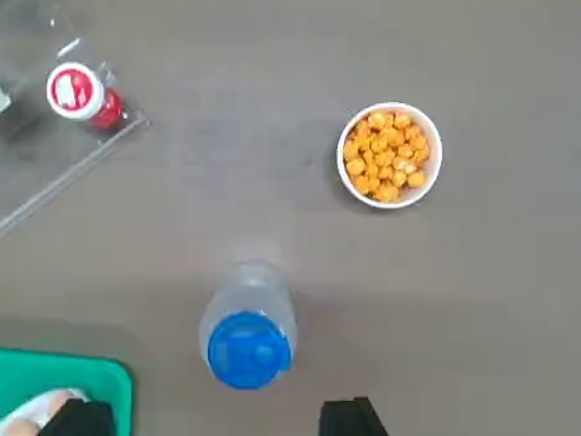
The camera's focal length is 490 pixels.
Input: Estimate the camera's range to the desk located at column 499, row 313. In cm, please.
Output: 64.1 centimetres.
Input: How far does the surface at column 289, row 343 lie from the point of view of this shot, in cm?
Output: 39.2 centimetres.
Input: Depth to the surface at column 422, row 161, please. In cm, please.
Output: 57.7 centimetres.
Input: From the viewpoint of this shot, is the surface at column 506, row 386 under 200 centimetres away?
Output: Yep.
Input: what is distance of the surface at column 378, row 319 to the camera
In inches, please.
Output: 24.9 inches.
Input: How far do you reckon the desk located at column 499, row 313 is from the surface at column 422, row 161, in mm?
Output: 230 millimetres.
